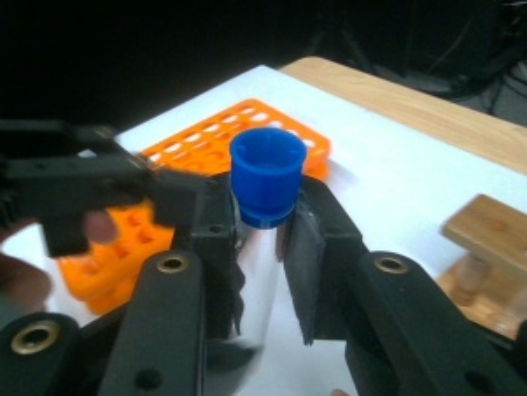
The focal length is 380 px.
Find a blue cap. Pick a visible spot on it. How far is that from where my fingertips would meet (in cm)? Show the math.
Where the fingertips would meet: at (251, 207), depth ≈ 11.2 cm
Blue cap: at (267, 149), depth ≈ 7.1 cm
Ahead = object depth - fingertip depth = 7.1 - 11.2 = -4.1 cm
Right of the fingertips ≈ 0.0 cm
Down from the fingertips ≈ -1.3 cm
Straight-line distance = √(ahead² + right² + down²) = √((-4.1)² + 0.0² + (-1.3)²) = 4.3 cm
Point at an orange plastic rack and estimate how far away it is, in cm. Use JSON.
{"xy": [100, 272], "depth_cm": 26.9}
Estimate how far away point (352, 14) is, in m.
1.45
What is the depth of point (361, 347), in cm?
7.2
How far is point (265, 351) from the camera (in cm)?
25.4
